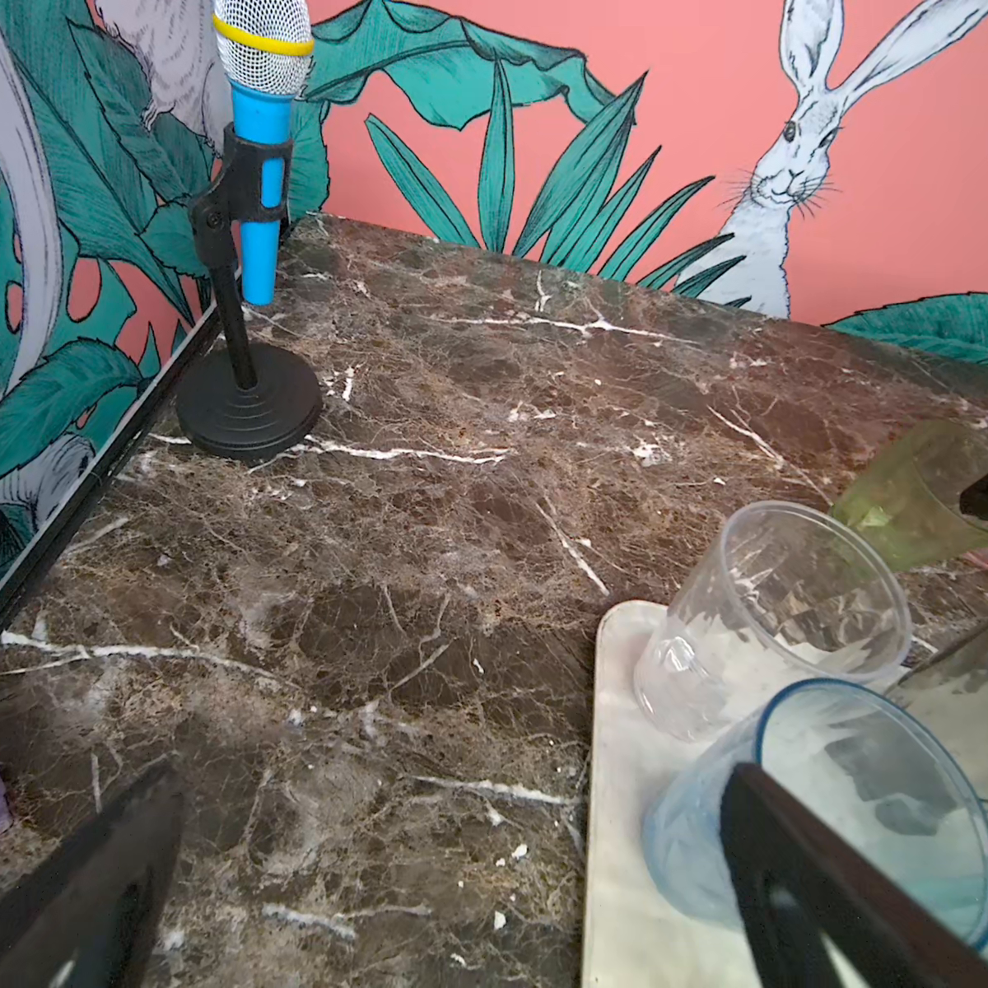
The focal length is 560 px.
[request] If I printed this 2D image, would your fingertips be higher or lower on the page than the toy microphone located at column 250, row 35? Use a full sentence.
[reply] In the 2D image, the fingertips appear lower than the toy microphone located at column 250, row 35.
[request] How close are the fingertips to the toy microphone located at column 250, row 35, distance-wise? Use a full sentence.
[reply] The toy microphone located at column 250, row 35 is located 13.5 in from the end effector's fingertips.
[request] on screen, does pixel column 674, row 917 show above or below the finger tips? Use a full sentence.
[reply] Pixel column 674, row 917 appears below the finger tips in the picture.
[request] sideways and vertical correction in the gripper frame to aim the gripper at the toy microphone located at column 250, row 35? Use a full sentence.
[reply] In the end effector's frame, pointing the fingers straight at the toy microphone located at column 250, row 35 calls for a shift of 3.8 in to the left and 5.9 in up.
